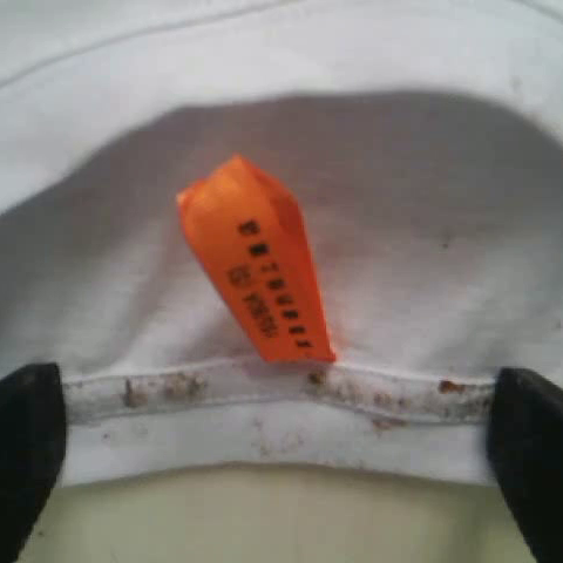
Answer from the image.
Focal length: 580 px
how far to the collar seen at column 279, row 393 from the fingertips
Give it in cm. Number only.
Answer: 0.4
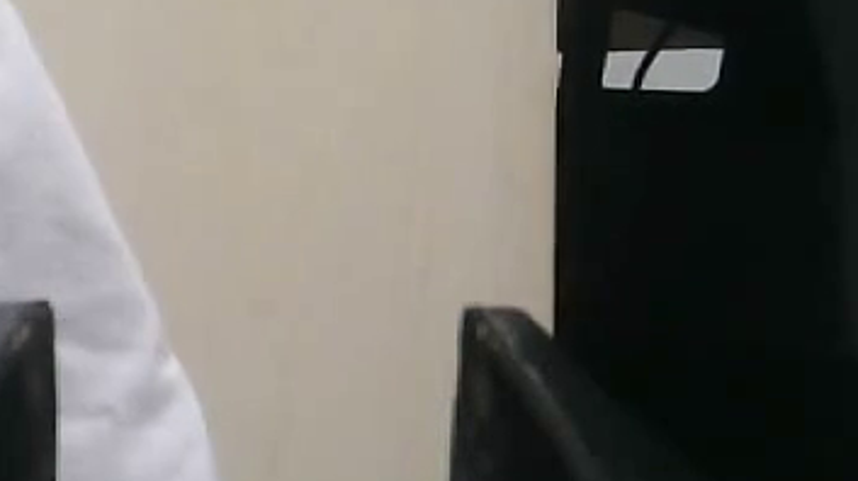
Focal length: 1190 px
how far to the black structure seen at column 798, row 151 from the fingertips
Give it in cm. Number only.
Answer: 33.1
